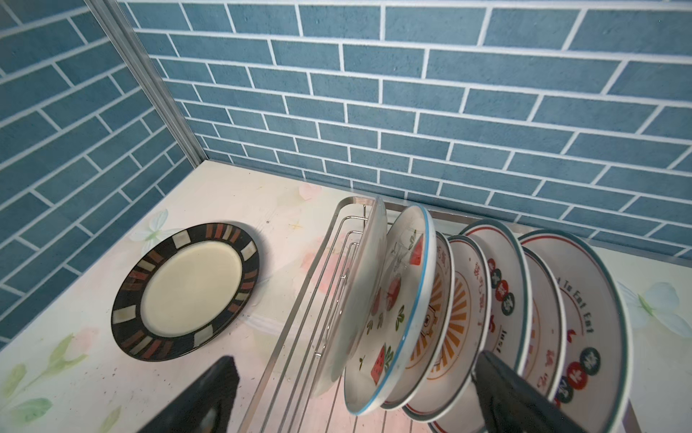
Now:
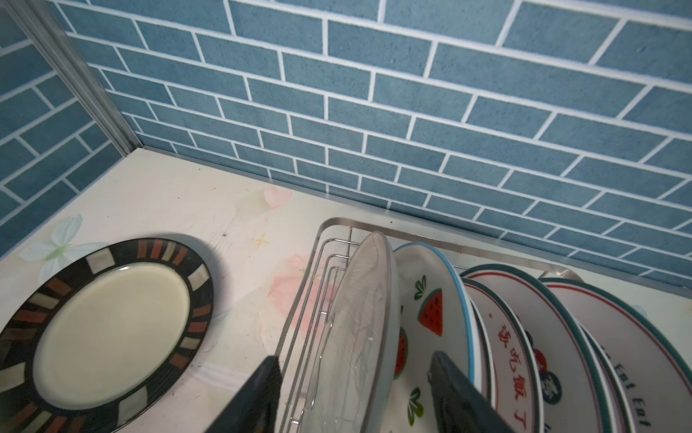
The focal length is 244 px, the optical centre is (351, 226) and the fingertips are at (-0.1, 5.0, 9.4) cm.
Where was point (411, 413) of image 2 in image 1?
[397, 323]
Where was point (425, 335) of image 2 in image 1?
[411, 269]
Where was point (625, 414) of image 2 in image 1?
[560, 320]
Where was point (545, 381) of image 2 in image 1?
[506, 301]
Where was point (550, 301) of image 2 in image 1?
[511, 240]
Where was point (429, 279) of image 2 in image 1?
[417, 231]
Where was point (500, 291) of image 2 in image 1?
[479, 240]
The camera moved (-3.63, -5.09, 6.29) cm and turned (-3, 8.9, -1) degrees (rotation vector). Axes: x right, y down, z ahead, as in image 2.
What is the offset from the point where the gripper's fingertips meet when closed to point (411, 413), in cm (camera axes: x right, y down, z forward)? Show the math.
Same point in image 1: (397, 323)
Lens distortion: small
Without the rotation = (397, 323) rotated by (3, -8.9, 1) degrees = (357, 307)
Shift in y = 307 − 413 = -106 px
Pixels from centre = 307 − 226 = 81 px
Depth = (focal length × move down − pixels from centre × move ahead) ÷ shift = (244 × (-5.09) − 81 × 6.29) ÷ (-106) = (-1241.96 − 509.49) ÷ (-106) = -1751.45 ÷ (-106) = 16.5 cm
Right of the camera ≈ 4.0 cm
Down from the camera ≈ 11.8 cm
Offset = (right, down, depth) − fingertips = (4.0, 11.8, 16.5) − (-0.1, 5.0, 9.4) = (4.1, 6.8, 7.1) cm
Between the fingers? no
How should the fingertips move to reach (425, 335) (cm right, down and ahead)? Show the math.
Same point in image 1: (411, 269)
Lens distortion: small
Without the rotation = (411, 269) rotated by (3, -8.9, 1) degrees = (371, 256)
Shift in y = 256 − 335 = -79 px
Pixels from centre = 256 − 226 = 30 px
Depth = (focal length × move down − pixels from centre × move ahead) ÷ shift = (244 × (-5.09) − 30 × 6.29) ÷ (-79) = (-1241.96 − 188.7) ÷ (-79) = -1430.66 ÷ (-79) = 18.1 cm
Right of the camera ≈ 5.5 cm
Down from the camera ≈ 7.5 cm
Offset = (right, down, depth) − fingertips = (5.5, 7.5, 18.1) − (-0.1, 5.0, 9.4) = (5.6, 2.5, 8.7) cm
Between the fingers? no
